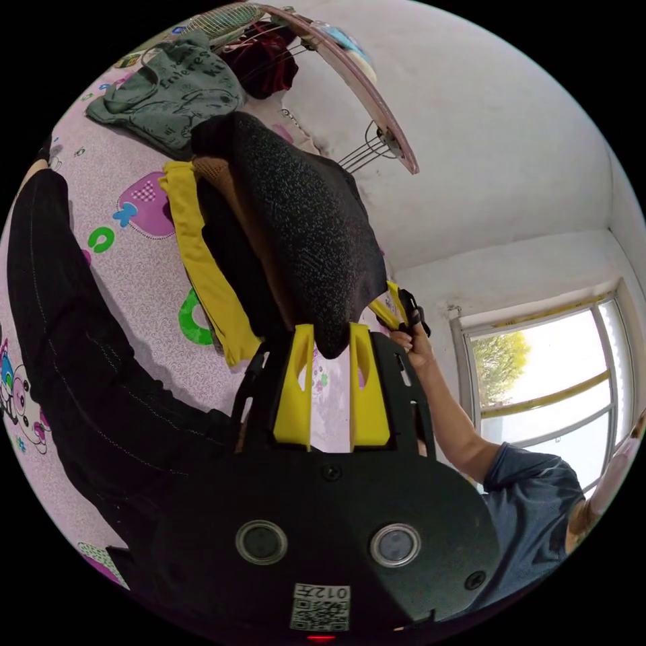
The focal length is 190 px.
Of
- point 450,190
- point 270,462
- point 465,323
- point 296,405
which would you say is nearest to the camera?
point 270,462

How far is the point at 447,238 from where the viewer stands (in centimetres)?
109.8

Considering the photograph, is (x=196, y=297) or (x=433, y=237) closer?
(x=196, y=297)

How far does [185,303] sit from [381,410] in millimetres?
278

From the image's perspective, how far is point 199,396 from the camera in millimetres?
216

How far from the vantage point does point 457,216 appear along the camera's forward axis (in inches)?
36.44

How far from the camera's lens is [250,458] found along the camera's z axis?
0.049m

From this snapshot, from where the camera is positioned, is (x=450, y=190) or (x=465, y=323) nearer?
(x=450, y=190)

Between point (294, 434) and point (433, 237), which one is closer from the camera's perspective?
point (294, 434)

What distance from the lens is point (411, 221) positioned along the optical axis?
1064 millimetres

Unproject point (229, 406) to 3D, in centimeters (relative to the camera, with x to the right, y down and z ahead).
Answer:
(-14.5, 11.6, 24.7)

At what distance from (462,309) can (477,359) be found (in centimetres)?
38.6

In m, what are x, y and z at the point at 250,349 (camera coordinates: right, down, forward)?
(-0.099, 0.028, 0.235)

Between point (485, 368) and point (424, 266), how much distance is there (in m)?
0.893

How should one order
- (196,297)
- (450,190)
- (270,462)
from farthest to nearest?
(450,190) → (196,297) → (270,462)

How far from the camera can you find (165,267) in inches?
8.00

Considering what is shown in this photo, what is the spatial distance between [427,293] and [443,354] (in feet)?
1.533

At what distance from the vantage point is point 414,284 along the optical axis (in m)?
1.342

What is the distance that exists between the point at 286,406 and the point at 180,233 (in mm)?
266

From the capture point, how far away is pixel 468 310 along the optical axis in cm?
101.1

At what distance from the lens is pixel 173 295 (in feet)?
0.692

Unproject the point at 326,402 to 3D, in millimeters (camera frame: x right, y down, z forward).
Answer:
(1, 179, 436)

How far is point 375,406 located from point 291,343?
0.180 feet
